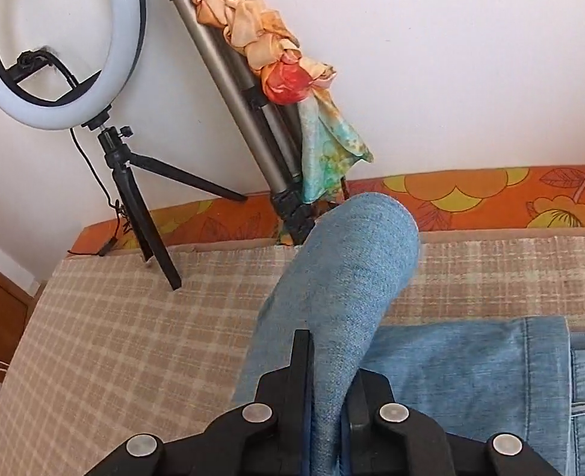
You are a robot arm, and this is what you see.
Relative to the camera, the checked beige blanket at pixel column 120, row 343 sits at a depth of 42.3 cm.
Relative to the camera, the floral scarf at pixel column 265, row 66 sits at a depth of 25.0 cm.
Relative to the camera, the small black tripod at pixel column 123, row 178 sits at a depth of 38.7 cm.
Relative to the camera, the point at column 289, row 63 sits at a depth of 24.7 cm.
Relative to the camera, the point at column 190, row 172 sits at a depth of 48.4 cm.
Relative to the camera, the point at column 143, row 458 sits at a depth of 6.2 cm.
